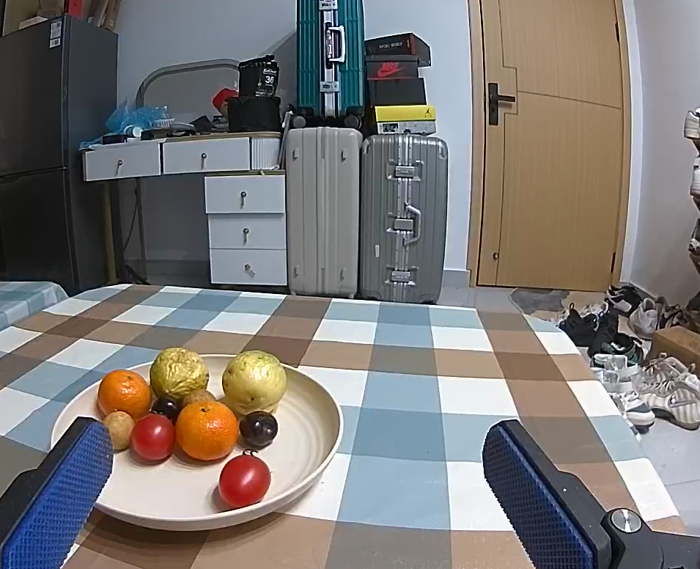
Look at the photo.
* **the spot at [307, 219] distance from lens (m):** 1.93
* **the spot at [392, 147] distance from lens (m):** 1.81
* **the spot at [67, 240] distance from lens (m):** 1.96
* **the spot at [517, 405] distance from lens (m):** 0.36
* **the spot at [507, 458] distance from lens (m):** 0.09
